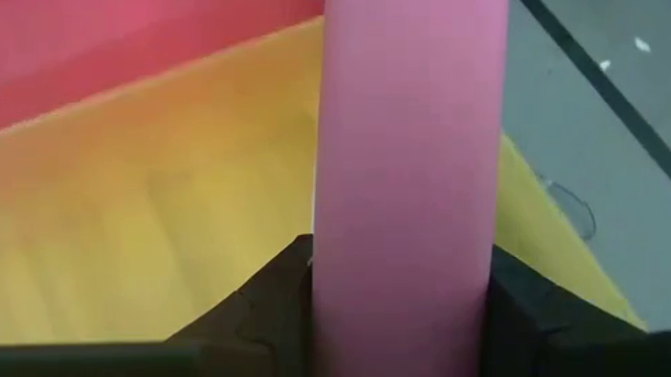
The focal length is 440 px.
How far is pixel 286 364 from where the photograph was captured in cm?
6.7

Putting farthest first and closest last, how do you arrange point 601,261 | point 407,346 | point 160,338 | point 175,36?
point 601,261, point 175,36, point 160,338, point 407,346

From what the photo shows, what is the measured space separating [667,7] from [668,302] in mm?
1008

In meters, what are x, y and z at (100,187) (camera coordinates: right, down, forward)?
(-0.109, 0.000, 0.205)

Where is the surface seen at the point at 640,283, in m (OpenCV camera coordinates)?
(0.767, 0.239, 1.103)

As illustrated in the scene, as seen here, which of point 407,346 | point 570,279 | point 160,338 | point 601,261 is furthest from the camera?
point 601,261

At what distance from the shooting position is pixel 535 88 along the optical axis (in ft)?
4.222

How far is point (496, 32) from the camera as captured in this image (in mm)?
70

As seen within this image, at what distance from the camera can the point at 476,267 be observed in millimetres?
74

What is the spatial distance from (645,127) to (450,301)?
1504 mm

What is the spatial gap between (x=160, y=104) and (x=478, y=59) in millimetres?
141

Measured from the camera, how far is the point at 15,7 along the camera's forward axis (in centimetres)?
25.1

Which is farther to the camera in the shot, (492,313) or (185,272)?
(185,272)

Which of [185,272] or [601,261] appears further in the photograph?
[601,261]

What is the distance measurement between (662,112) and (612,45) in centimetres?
25.8

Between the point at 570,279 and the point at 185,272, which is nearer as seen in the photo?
the point at 570,279

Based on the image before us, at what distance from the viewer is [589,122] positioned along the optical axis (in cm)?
126.0

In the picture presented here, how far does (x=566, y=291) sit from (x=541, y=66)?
4.688 ft

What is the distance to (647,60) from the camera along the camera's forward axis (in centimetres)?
136.3

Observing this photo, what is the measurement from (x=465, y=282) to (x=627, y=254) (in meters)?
1.293

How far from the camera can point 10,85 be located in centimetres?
23.1

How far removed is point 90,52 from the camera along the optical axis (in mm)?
242

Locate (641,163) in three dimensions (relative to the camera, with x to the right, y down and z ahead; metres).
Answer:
(0.863, -0.072, 1.227)
